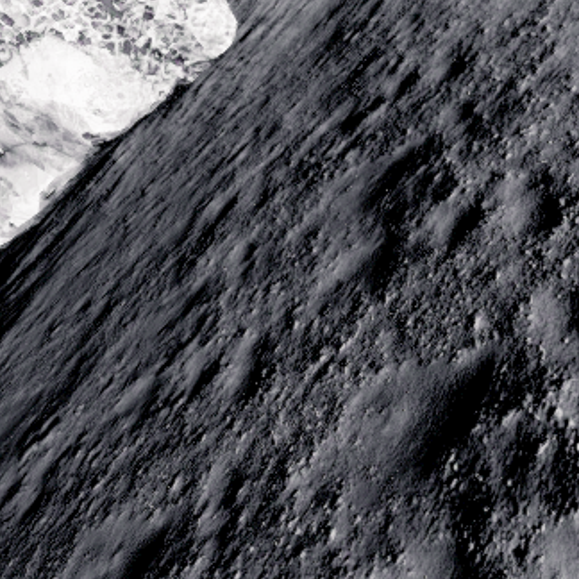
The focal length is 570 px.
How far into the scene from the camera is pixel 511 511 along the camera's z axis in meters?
4.25

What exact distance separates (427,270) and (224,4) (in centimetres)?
1450

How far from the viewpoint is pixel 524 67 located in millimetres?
7543

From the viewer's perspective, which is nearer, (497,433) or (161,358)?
(497,433)

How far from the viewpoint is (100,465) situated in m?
8.71

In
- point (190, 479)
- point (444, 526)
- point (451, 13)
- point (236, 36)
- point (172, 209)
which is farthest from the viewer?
point (236, 36)

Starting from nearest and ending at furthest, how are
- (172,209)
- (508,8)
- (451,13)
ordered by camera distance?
(508,8) < (451,13) < (172,209)

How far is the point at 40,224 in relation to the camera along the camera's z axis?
2160cm

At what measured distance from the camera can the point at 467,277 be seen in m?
5.97

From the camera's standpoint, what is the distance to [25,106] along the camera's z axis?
16920 mm

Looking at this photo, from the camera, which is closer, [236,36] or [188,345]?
[188,345]

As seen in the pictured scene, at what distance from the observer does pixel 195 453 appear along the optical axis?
24.3ft

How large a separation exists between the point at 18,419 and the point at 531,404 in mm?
9999

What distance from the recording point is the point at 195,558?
6313 millimetres

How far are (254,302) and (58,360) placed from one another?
218 inches

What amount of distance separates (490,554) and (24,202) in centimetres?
1844

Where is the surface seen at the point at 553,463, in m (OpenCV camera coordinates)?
(2.05, 1.35, 4.22)

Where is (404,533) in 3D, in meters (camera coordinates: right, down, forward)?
(0.99, 2.02, 4.78)

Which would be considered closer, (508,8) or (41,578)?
(41,578)

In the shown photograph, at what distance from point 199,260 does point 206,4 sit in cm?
999

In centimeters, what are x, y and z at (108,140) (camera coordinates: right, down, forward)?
(-512, -442, 1764)

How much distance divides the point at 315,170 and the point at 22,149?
1208 cm

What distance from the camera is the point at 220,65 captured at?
1774 centimetres
